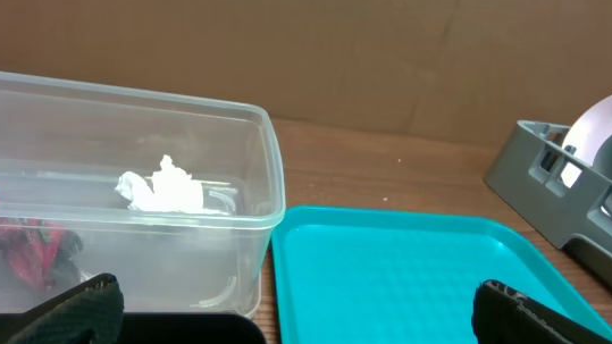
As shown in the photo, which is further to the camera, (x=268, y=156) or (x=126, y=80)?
(x=126, y=80)

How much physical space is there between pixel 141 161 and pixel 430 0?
0.471 meters

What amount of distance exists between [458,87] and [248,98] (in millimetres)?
364

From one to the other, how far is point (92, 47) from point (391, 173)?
0.472m

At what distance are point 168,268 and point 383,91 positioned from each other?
489 millimetres

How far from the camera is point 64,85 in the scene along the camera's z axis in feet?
1.069

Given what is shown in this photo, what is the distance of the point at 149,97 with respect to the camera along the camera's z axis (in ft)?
1.127

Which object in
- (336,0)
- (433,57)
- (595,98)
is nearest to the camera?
(336,0)

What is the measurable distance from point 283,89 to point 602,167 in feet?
1.433

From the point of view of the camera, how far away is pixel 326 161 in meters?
0.524

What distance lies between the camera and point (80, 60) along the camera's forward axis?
533 mm

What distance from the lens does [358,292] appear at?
0.326m

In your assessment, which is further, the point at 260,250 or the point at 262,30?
the point at 262,30

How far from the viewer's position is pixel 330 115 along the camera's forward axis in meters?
0.636

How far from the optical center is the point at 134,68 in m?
0.550

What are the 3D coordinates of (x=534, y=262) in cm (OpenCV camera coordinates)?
(24.9, 9.9, 40.6)

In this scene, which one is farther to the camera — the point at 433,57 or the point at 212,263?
the point at 433,57

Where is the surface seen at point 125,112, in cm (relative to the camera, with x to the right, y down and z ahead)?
(-17.2, -5.6, 34.5)

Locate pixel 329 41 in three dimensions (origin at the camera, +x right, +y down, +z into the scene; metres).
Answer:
(0.036, -0.202, 0.566)

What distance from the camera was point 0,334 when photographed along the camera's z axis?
0.202 feet

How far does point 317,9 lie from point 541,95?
45.0 cm

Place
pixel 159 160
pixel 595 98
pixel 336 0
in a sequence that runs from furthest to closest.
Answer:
pixel 595 98 → pixel 336 0 → pixel 159 160

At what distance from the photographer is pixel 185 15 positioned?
1.700ft
